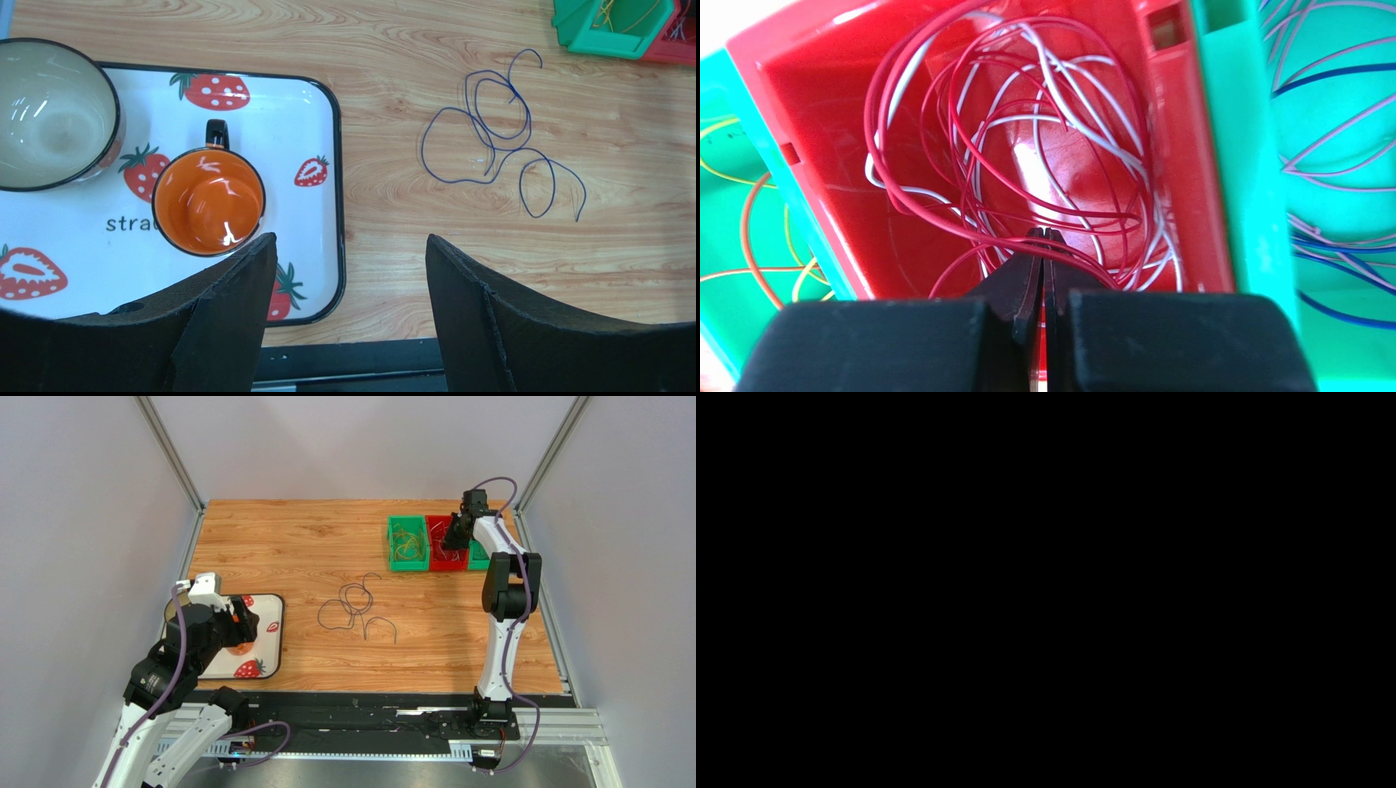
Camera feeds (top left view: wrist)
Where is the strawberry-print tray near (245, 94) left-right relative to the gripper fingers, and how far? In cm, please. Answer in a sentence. I need to move sideways to line up with the strawberry-print tray near (245, 94), and the move is 12.0 centimetres left.
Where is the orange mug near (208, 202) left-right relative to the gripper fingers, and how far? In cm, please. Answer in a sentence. I need to move sideways to line up with the orange mug near (208, 202), and the move is 14.7 centimetres left.
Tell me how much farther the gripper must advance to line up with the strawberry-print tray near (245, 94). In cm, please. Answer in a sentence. Along the gripper's pointing direction, the strawberry-print tray near (245, 94) lies ahead of the fingertips by 25.7 centimetres.
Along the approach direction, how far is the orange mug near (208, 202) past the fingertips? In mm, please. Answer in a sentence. Only counting the approach direction, the orange mug near (208, 202) is forward of the fingertip plane by 144 millimetres.
